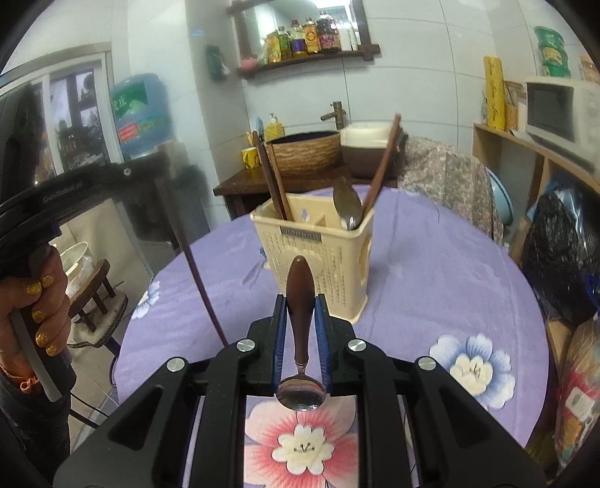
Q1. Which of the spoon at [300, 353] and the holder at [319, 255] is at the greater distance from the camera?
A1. Farther: the holder

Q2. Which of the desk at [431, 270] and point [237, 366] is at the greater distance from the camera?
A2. Farther: the desk at [431, 270]

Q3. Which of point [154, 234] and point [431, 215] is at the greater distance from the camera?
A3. Farther: point [154, 234]

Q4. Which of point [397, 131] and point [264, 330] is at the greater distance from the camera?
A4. Farther: point [397, 131]

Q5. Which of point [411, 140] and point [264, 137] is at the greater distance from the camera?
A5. Farther: point [264, 137]

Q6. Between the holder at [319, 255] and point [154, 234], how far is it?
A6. approx 106.6 cm

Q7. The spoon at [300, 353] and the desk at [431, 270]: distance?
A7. Best guess: 32.5 cm.

